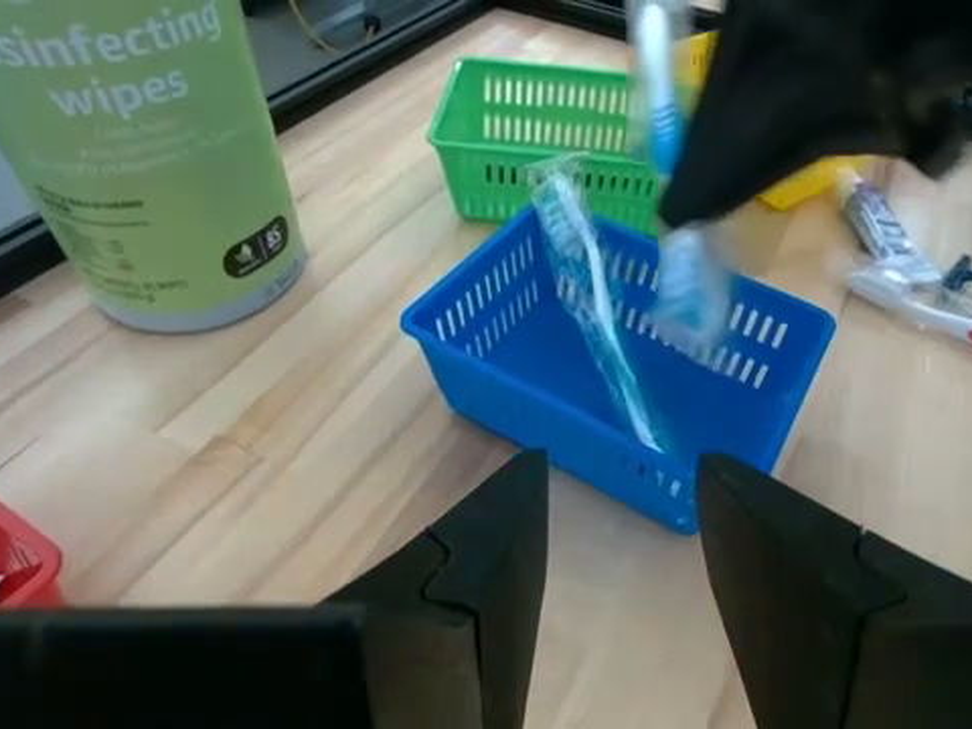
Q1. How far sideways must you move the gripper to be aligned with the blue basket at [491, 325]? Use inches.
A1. Left: 1.9 in.

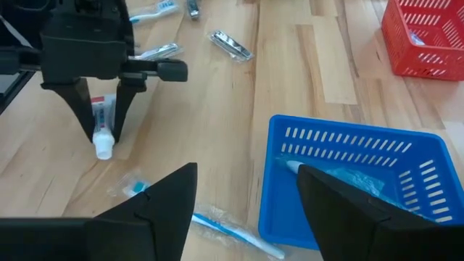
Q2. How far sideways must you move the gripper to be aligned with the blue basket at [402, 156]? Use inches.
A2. Right: 6.3 in.

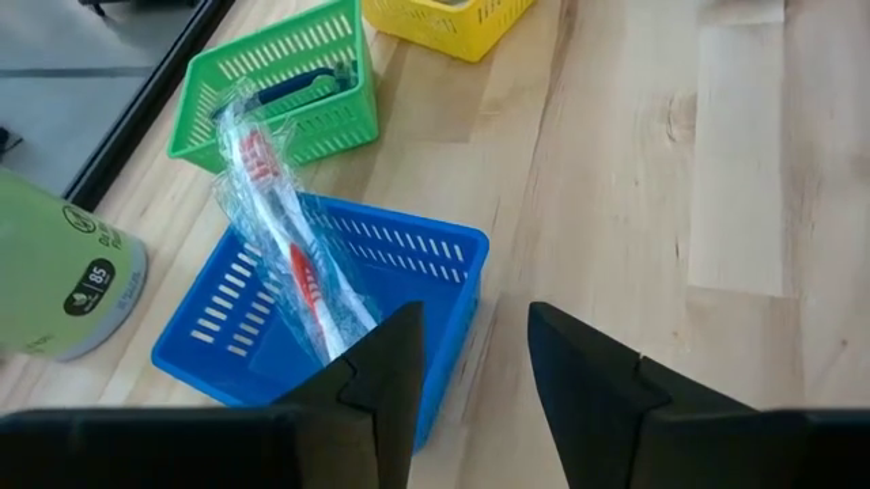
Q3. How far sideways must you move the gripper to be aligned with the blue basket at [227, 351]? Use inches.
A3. Left: 5.3 in.

